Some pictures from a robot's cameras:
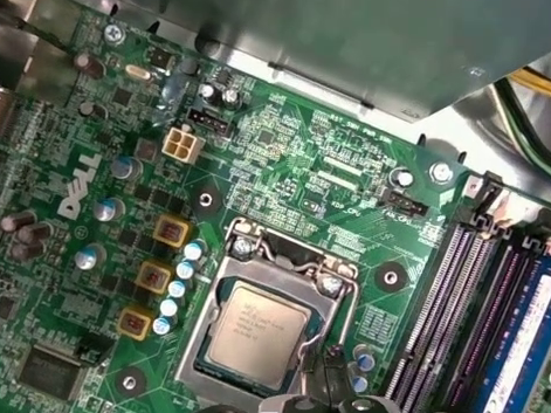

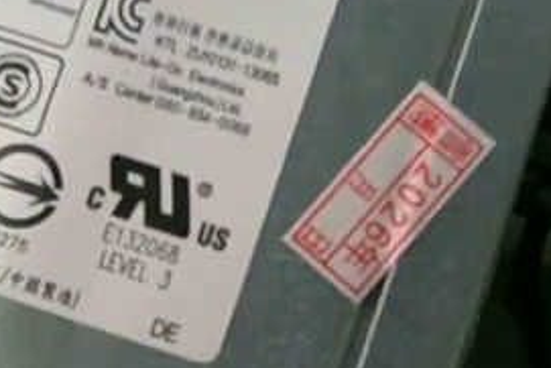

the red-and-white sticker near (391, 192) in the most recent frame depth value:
5.6 centimeters
